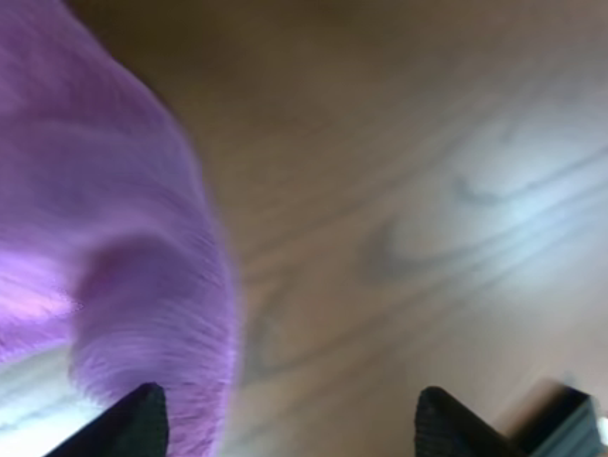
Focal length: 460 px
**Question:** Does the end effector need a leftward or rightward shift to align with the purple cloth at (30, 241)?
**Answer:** Left, as far as I can tell.

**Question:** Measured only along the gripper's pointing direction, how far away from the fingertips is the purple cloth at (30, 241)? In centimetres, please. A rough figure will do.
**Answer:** Around 9 centimetres to go.

